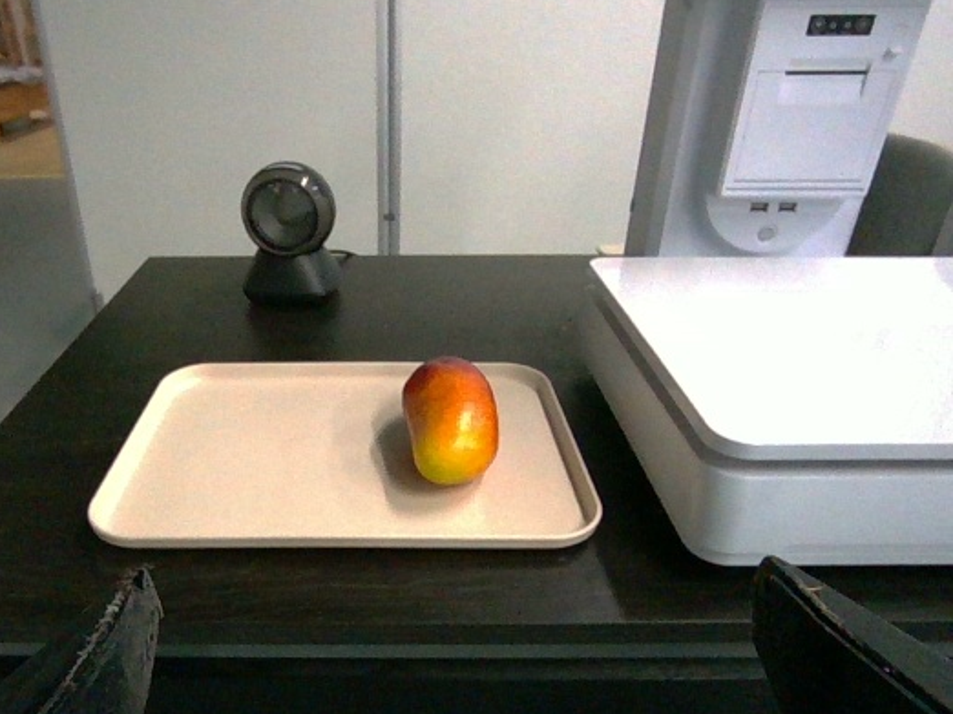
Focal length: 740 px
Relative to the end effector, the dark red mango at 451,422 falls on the right.
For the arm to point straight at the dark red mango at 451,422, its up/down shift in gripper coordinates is 6 inches down.
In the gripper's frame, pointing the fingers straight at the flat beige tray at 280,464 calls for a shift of 3 inches to the left and 8 inches down.
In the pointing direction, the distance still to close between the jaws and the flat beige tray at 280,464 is 13 inches.
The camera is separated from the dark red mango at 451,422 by 18 inches.
